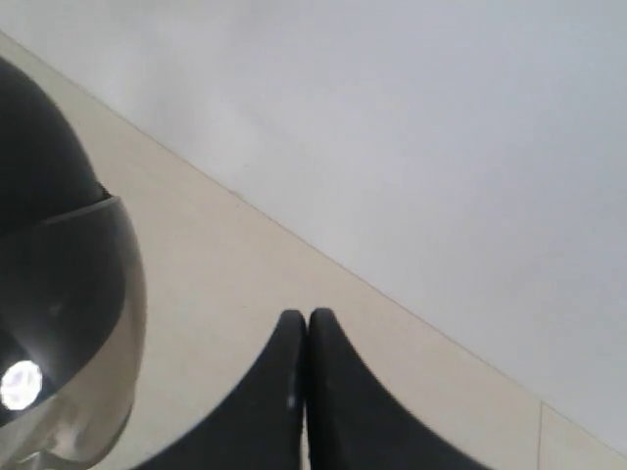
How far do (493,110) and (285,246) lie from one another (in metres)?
0.359

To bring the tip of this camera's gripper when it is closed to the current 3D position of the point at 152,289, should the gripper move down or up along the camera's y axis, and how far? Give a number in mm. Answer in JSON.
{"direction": "down", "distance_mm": 59}

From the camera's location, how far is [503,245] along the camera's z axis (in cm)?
58.8

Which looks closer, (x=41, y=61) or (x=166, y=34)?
(x=166, y=34)

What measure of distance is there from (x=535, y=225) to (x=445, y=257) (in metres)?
0.126

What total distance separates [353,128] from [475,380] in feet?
1.368

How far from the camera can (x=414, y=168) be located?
57.2 centimetres

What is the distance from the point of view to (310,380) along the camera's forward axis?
0.096 metres

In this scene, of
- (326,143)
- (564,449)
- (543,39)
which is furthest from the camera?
(564,449)

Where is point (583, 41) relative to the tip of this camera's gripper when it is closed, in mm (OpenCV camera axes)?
(229, -180, 291)

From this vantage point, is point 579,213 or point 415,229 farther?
point 415,229

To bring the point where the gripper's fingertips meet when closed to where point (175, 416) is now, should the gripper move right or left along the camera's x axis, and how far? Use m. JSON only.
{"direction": "left", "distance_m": 0.149}

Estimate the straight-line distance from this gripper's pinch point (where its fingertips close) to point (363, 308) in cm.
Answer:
60.6

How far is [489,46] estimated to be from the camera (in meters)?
0.450

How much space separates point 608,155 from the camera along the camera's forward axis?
0.463m

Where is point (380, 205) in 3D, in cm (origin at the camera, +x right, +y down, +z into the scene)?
(8.9, -1.5, 63.0)

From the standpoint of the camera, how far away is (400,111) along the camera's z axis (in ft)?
1.746

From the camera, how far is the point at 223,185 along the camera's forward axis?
73.6 centimetres

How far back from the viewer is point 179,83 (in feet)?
2.115

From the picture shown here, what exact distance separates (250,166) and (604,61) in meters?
0.438

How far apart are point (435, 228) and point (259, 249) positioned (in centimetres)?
25.2

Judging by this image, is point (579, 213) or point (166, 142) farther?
point (166, 142)

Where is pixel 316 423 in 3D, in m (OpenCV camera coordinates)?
(0.001, 0.039, 0.091)

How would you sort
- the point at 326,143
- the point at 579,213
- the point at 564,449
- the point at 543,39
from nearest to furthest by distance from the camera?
the point at 543,39 < the point at 579,213 < the point at 326,143 < the point at 564,449

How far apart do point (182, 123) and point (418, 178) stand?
343mm

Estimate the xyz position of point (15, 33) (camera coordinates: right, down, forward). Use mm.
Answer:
(-440, -271, 721)

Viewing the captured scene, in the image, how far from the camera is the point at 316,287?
0.702m
